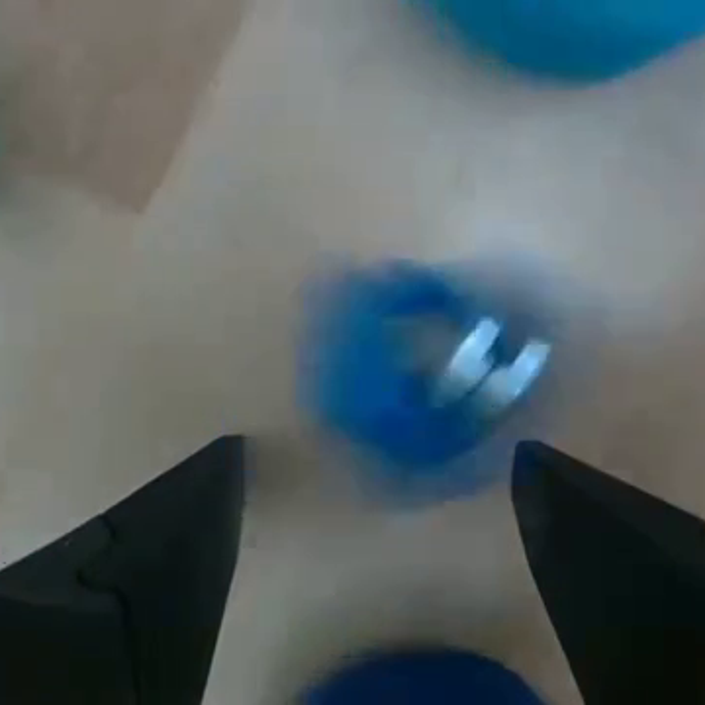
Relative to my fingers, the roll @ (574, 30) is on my right.
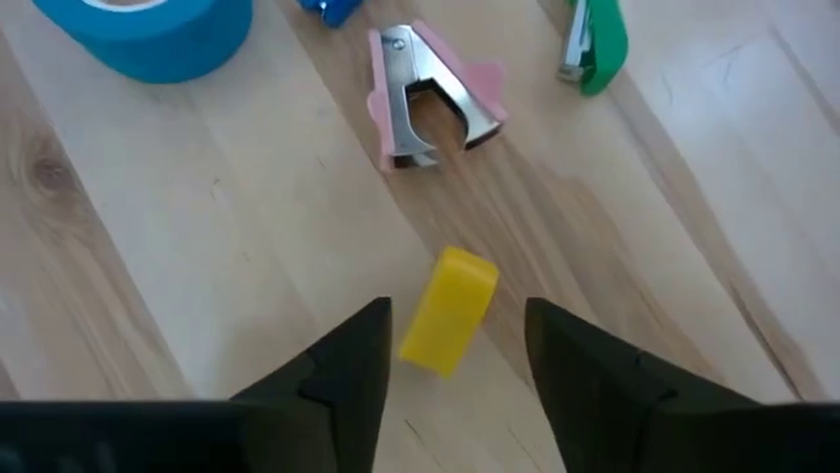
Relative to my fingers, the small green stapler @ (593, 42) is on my right.
